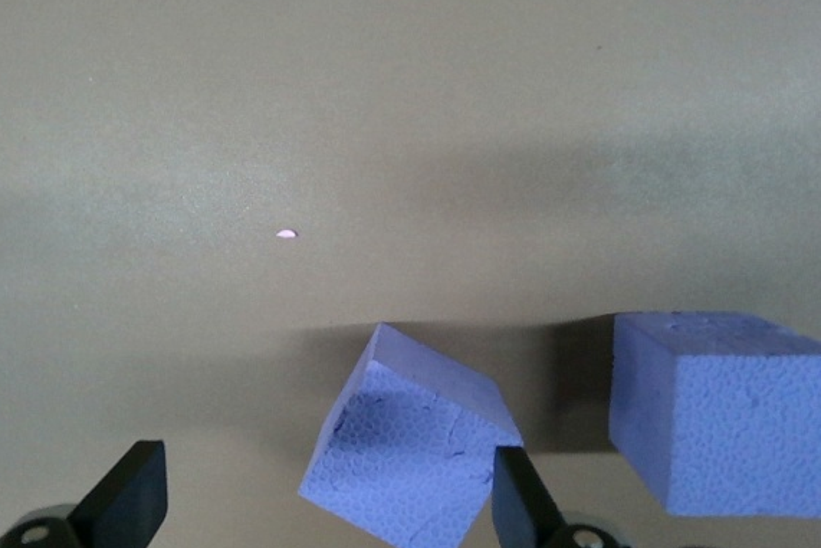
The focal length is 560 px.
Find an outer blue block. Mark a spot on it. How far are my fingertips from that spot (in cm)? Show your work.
Where the fingertips would meet: pixel (330, 474), depth ≈ 16.4 cm
Outer blue block: pixel (416, 423), depth ≈ 19.7 cm
Ahead = object depth - fingertip depth = 19.7 - 16.4 = 3.3 cm
Right of the fingertips ≈ 2.8 cm
Down from the fingertips ≈ -0.6 cm
Distance = √(ahead² + right² + down²) = √(3.3² + 2.8² + (-0.6)²) = 4.4 cm
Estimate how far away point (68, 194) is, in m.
0.26
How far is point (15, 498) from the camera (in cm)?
28.2
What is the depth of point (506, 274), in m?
0.25
